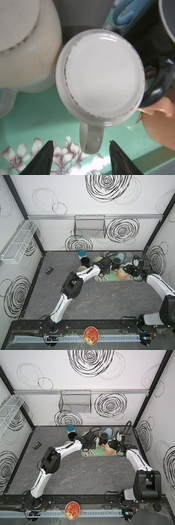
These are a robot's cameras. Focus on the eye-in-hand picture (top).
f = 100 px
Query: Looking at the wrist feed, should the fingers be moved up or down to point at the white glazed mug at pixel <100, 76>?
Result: up
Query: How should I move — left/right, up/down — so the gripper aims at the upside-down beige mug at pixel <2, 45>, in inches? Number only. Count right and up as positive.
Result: (-1.8, 3.3)
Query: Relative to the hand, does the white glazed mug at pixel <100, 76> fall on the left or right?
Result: right
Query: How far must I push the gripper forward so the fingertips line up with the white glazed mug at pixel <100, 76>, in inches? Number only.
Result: 0.5
